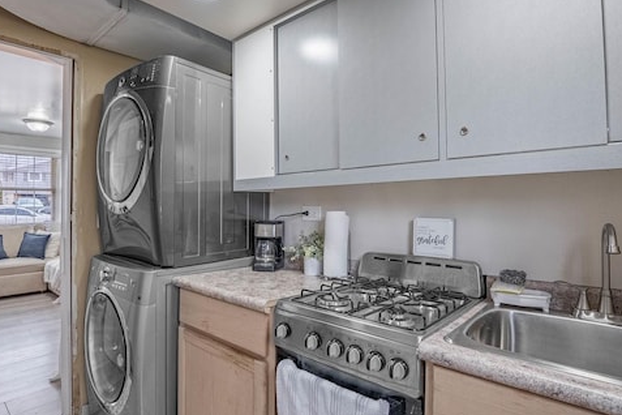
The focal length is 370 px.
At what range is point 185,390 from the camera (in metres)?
1.66

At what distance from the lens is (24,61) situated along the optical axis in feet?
9.74

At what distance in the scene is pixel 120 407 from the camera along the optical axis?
174cm

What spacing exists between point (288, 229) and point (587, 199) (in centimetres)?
141

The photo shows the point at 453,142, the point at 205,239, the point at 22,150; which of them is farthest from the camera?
the point at 22,150

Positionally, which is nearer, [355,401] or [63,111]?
[355,401]

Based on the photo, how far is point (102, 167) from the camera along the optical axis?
6.62ft

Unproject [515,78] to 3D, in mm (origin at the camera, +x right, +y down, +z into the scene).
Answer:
(623, -394, 1141)

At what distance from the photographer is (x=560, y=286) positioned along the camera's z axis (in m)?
1.32

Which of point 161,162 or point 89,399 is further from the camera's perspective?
point 89,399

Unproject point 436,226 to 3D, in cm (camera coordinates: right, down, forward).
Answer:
(53, 8, 160)

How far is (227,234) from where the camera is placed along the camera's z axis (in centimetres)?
200

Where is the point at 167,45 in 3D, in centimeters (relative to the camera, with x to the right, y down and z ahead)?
(-87, -99, 217)

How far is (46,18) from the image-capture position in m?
1.85

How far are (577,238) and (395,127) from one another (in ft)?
2.40

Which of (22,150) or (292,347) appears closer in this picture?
(292,347)

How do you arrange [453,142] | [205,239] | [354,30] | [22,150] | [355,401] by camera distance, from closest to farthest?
[355,401] < [453,142] < [354,30] < [205,239] < [22,150]

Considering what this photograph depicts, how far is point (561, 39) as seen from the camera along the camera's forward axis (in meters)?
1.07

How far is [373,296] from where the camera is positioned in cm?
143

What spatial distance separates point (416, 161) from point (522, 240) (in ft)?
1.66

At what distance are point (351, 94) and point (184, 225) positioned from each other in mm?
998

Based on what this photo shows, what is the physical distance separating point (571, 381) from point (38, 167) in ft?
24.2

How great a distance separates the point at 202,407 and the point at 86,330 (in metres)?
0.96
